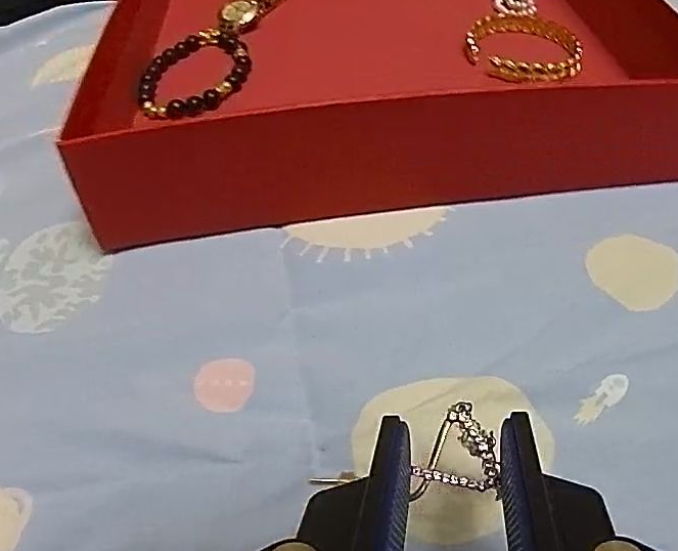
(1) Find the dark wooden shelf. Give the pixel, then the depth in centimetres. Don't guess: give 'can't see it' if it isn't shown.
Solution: can't see it
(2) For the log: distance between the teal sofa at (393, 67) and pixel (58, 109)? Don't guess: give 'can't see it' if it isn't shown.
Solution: can't see it
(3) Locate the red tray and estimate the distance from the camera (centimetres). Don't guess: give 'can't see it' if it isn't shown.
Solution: (396, 157), 20.3 cm
